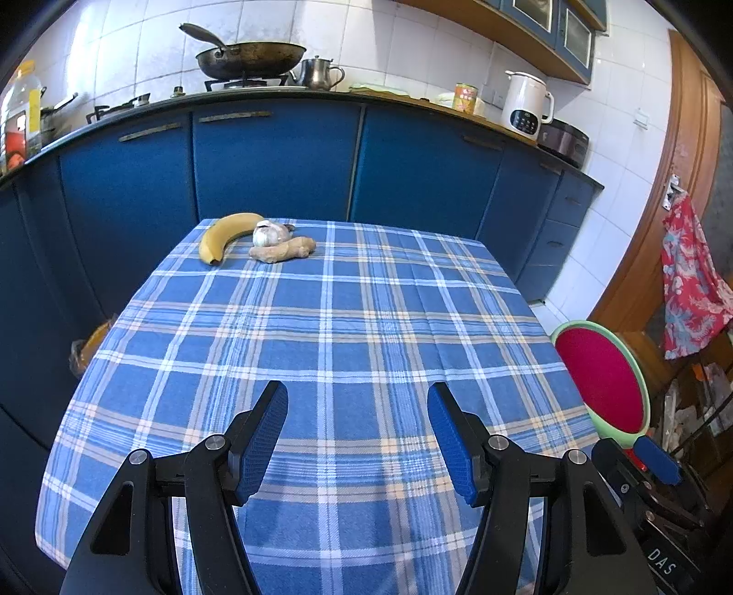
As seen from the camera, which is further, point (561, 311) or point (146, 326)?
point (561, 311)

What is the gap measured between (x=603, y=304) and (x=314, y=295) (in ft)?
4.671

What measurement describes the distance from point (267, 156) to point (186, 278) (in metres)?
0.366

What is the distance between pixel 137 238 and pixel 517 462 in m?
0.776

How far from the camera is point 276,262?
366mm

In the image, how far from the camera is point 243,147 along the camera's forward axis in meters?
0.493

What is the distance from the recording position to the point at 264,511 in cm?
14.6

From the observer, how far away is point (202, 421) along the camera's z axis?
0.615ft

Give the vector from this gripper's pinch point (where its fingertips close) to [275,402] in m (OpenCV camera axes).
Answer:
(-0.033, 0.000, -0.028)

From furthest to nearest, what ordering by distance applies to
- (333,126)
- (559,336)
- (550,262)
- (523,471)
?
1. (550,262)
2. (333,126)
3. (559,336)
4. (523,471)

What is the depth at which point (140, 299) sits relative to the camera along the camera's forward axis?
275mm

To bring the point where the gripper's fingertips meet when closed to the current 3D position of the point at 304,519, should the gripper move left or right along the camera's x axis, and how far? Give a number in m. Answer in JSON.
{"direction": "left", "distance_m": 0.036}

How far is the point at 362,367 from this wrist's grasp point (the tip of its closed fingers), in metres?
0.125

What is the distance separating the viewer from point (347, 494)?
0.166 m

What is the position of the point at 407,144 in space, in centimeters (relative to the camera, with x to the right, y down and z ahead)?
(11.7, -41.8, 60.7)

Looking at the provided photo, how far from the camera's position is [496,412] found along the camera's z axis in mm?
231

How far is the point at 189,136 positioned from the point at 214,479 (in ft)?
2.114

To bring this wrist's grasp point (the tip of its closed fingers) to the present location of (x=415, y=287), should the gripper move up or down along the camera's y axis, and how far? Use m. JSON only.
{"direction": "up", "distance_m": 0.068}

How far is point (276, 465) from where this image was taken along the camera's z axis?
17.4 cm

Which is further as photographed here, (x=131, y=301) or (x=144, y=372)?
(x=131, y=301)

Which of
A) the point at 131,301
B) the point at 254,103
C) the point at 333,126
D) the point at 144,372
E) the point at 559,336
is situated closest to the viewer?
the point at 144,372

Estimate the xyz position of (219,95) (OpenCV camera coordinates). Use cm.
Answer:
(-28.4, -43.8, 39.0)

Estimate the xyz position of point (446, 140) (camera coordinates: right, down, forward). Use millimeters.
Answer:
(229, -457, 624)

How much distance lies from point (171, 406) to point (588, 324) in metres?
0.605

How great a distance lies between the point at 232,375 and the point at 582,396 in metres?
0.616

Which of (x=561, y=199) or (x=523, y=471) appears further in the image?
(x=561, y=199)

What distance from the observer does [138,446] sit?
15.2 centimetres
